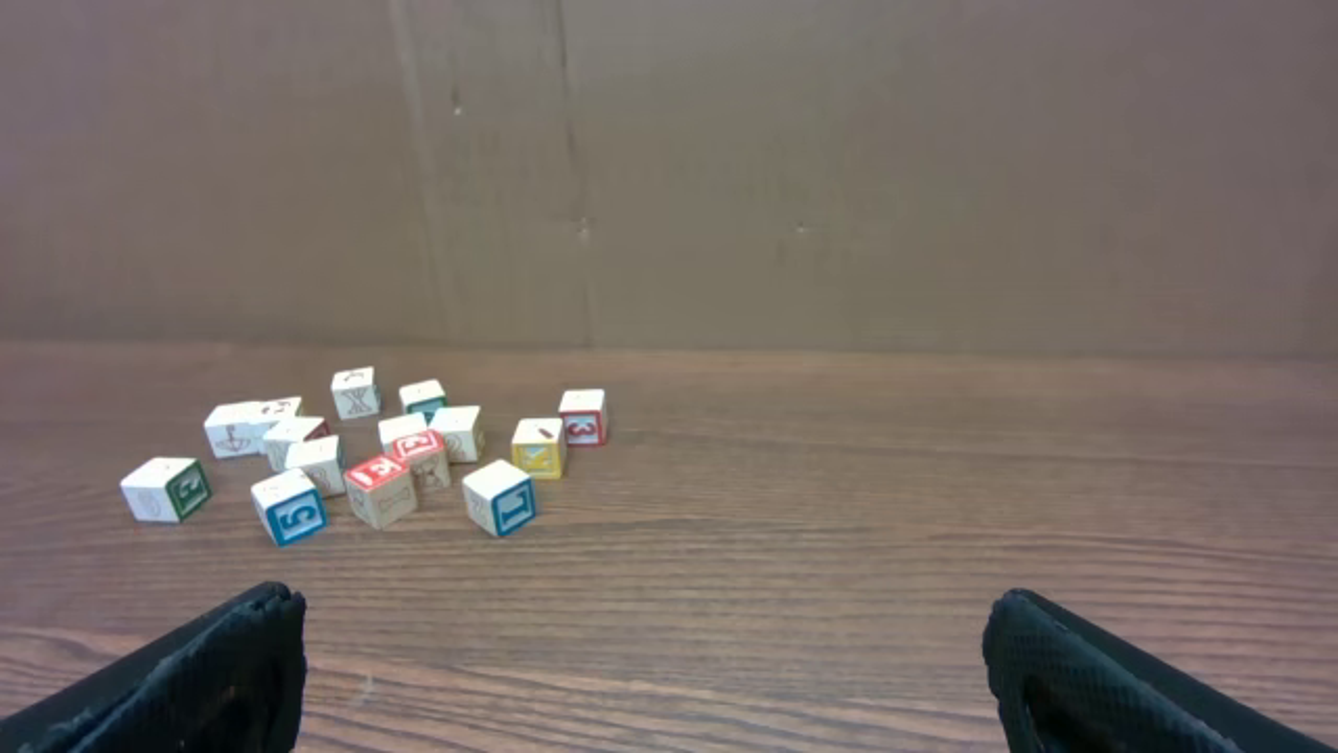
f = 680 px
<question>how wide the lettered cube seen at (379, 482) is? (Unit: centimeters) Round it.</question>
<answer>~4 centimeters</answer>
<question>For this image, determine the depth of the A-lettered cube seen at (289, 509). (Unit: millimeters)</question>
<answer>~402 millimeters</answer>
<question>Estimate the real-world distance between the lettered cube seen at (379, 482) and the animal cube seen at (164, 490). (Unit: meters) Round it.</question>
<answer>~0.14 meters</answer>
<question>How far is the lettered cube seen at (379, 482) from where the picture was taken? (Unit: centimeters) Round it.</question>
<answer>~41 centimeters</answer>
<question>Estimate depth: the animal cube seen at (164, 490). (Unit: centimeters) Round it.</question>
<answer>~42 centimeters</answer>
